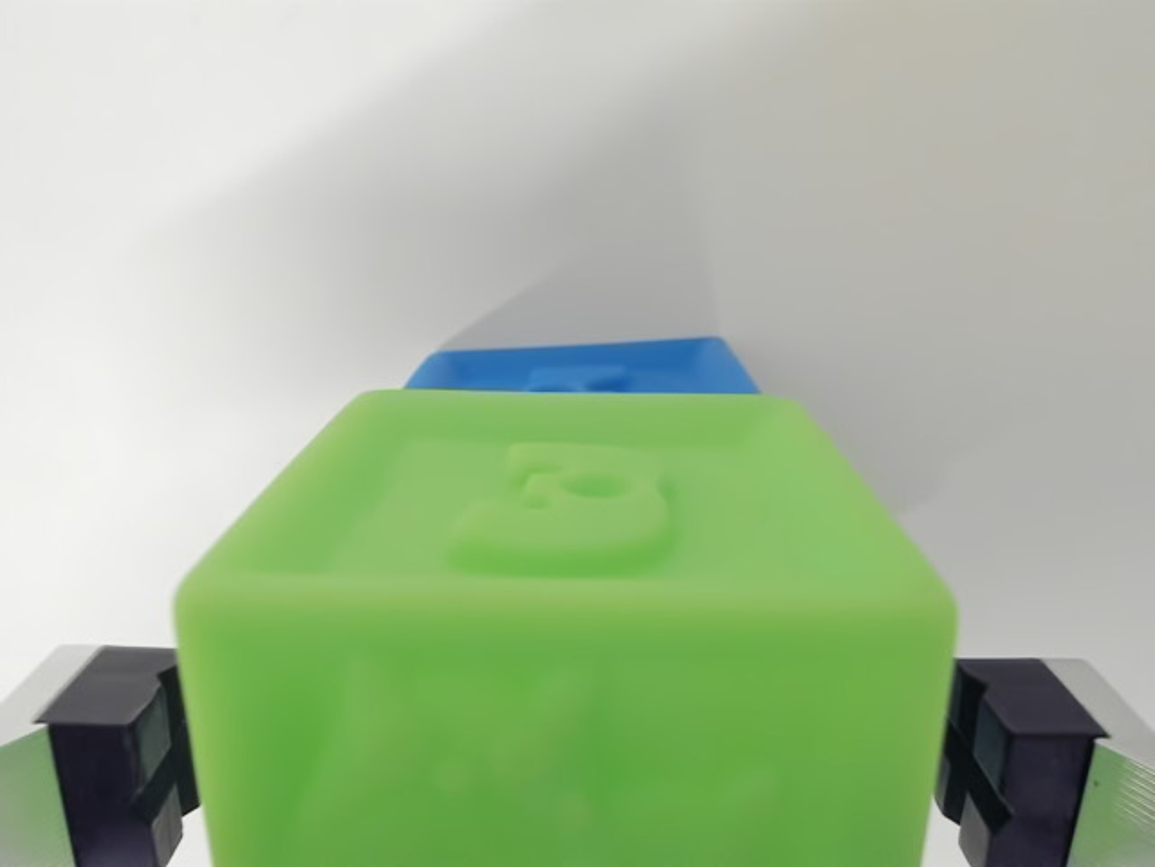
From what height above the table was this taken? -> It's 0.161 m up.
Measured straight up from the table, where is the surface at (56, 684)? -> It's 0.077 m up.
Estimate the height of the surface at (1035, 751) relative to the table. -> It's 0.084 m up.
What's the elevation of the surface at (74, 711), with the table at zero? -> It's 0.082 m up.
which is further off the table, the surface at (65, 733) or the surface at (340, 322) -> The surface at (65, 733) is higher.
